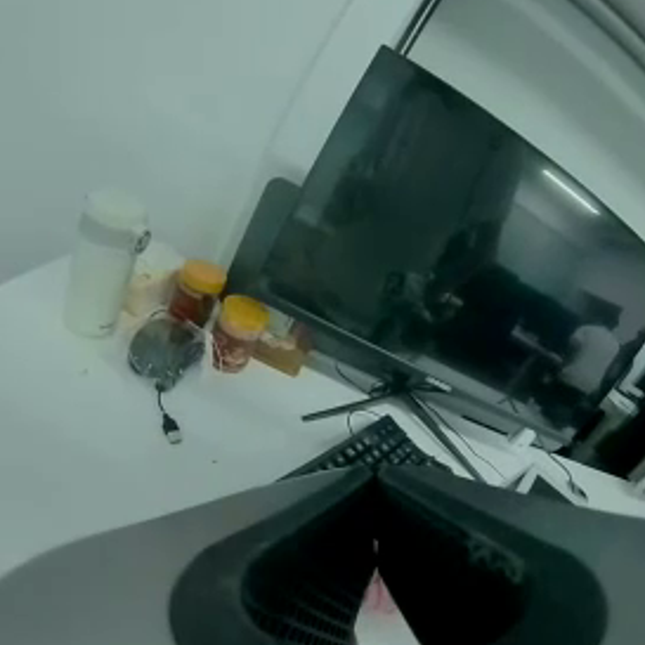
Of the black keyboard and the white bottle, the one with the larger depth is the black keyboard.
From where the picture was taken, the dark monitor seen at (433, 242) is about 463 millimetres away.
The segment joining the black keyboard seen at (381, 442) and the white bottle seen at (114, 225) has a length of 415 millimetres.
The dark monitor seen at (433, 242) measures 377 millimetres across.
